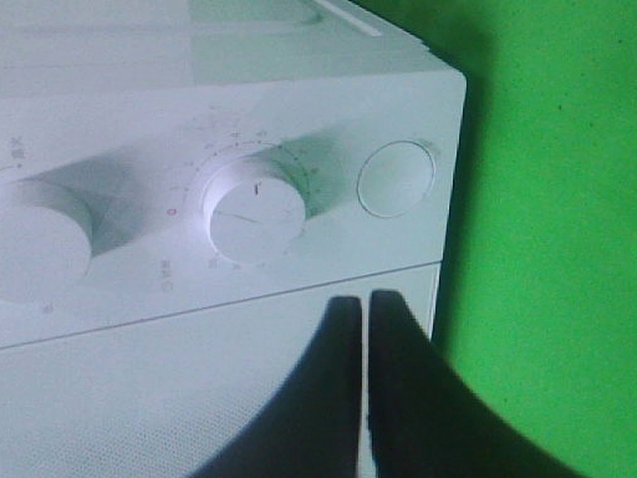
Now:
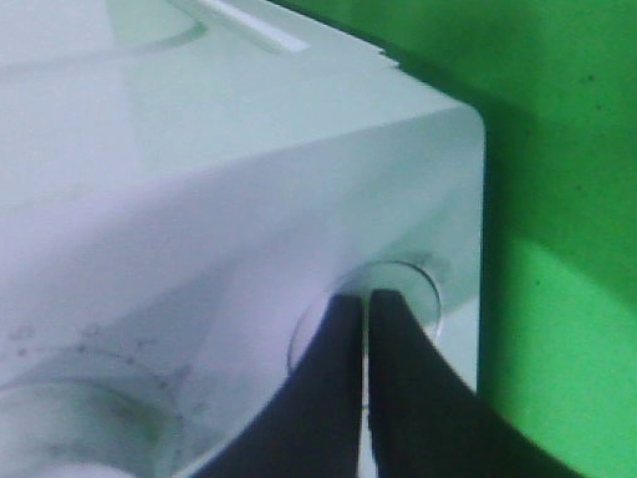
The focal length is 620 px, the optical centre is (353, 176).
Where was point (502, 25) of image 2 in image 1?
[487, 36]
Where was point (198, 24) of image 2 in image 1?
[318, 14]
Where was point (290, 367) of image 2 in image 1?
[360, 183]
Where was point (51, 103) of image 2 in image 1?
[261, 43]
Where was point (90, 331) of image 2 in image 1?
[285, 140]
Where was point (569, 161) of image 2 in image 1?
[508, 107]
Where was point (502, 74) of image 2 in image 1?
[484, 62]
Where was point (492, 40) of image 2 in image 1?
[481, 43]
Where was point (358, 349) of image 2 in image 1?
on the gripper
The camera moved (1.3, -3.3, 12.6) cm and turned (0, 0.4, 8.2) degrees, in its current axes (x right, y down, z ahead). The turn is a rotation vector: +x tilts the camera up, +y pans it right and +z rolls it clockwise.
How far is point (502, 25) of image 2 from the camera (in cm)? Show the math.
In image 1: (487, 36)
Lens distortion: small
Corrected for the turn = (487, 36) rotated by (0, -0.4, -8.2) degrees = (461, 19)
Parallax in x = 461 - 502 = -41 px
Pixels from centre = 461 - 353 = 108 px
Depth = (focal length · move right - pixels from centre · move ahead) / parallax = (620 · 1.3 - 108 · 12.6) / (-41) = (806 - 1360.8) / (-41) = -554.8 / (-41) = 13.5 cm
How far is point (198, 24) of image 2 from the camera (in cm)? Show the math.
In image 1: (318, 14)
Lens distortion: small
Corrected for the turn = (318, 14) rotated by (0, -0.4, -8.2) degrees = (291, 21)
Parallax in x = 291 - 198 = 93 px
Pixels from centre = 291 - 353 = -62 px
Depth = (focal length · move right - pixels from centre · move ahead) / parallax = (620 · 1.3 - (-62) · 12.6) / 93 = (806 - (-781.2)) / 93 = 1587.2 / 93 = 17.1 cm
